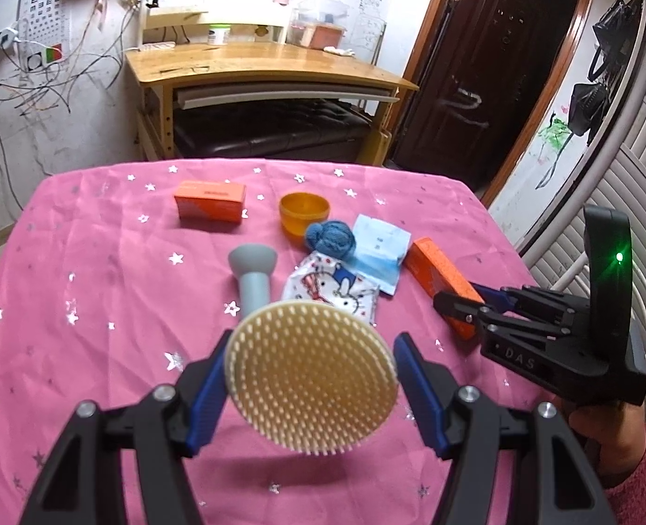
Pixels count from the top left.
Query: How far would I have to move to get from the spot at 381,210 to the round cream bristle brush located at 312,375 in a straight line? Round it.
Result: approx 22 centimetres
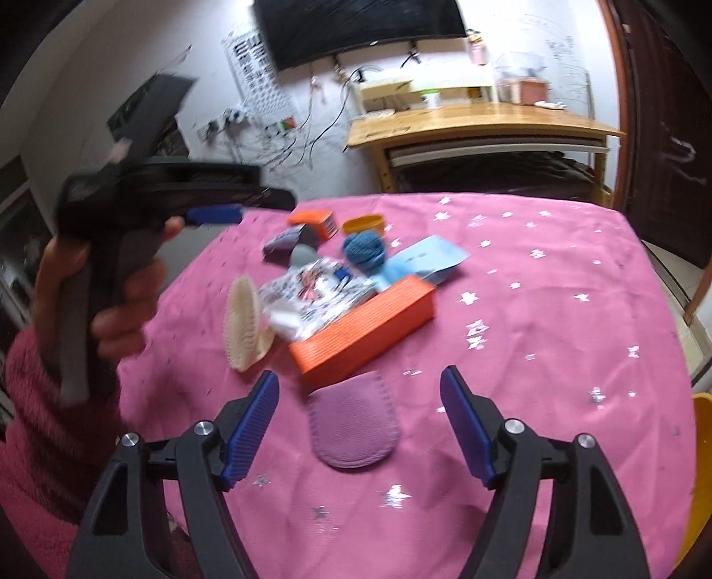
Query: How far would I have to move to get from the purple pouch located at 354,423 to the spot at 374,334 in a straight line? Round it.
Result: approx 5 centimetres
